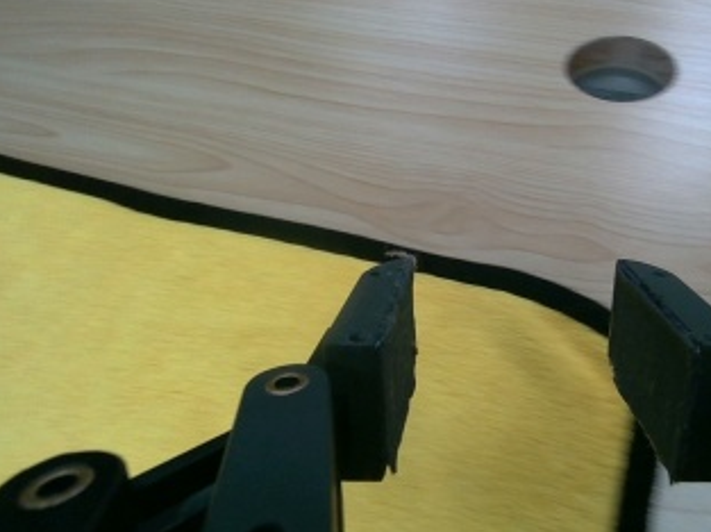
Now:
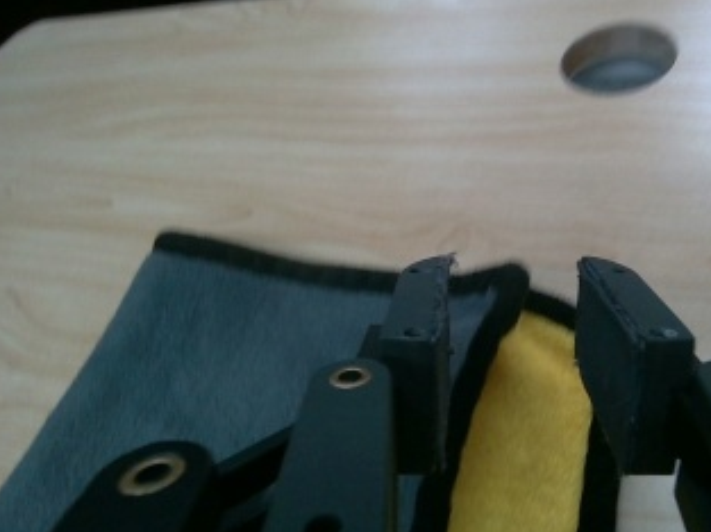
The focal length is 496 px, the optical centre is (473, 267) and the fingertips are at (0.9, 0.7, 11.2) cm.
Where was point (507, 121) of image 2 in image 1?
[509, 111]
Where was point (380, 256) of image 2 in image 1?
[372, 225]
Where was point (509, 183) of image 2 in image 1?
[510, 171]
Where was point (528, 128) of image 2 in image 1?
[530, 120]
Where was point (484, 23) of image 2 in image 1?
[485, 14]
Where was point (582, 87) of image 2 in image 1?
[583, 90]
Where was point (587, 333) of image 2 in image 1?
[625, 335]
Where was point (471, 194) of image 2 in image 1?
[470, 177]
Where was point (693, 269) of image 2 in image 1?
[688, 274]
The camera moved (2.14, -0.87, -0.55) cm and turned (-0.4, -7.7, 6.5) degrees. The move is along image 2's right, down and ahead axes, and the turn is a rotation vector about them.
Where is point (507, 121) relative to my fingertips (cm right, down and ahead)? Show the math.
Same point in image 1: (509, 111)
Lens distortion: small
Without the rotation = (509, 111) rotated by (0.4, 7.7, -6.5) degrees = (558, 98)
Disparity in x = 558 − 507 = 51 px
Pixels from centre = 558 − 473 = 85 px
Depth = (focal length × move right − pixels from centre × move ahead) / disparity = (496 × 2.14 − 85 × (-0.55)) / 51 = (1061.44 − (-46.75)) / 51 = 1108.19 / 51 = 21.7 cm
Right of the camera = (x − centre x) × depth / focal length = (507 − 473) × 21.7 / 496 = 1.5 cm
Down from the camera = (y − centre y) × depth / focal length = (121 − 267) × 21.7 / 496 = -6.4 cm
Offset = (right, down, depth) − fingertips = (1.5, -6.4, 21.7) − (0.9, 0.7, 11.2) = (0.6, -7.1, 10.5) cm
If I closed now, would that point be between the fingertips? no
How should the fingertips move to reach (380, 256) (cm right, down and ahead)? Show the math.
Same point in image 1: (372, 225)
Lens distortion: small
Without the rotation = (372, 225) rotated by (0.4, 7.7, -6.5) degrees = (436, 230)
Disparity in x = 436 − 380 = 56 px
Pixels from centre = 436 − 473 = -37 px
Depth = (focal length × move right − pixels from centre × move ahead) / disparity = (496 × 2.14 − (-37) × (-0.55)) / 56 = (1061.44 − 20.35) / 56 = 1041.09 / 56 = 18.6 cm
Right of the camera = (x − centre x) × depth / focal length = (380 − 473) × 18.6 / 496 = -3.5 cm
Down from the camera = (y − centre y) × depth / focal length = (256 − 267) × 18.6 / 496 = -0.4 cm
Offset = (right, down, depth) − fingertips = (-3.5, -0.4, 18.6) − (0.9, 0.7, 11.2) = (-4.4, -1.1, 7.4) cm
If I closed now, would that point be between the fingertips? no
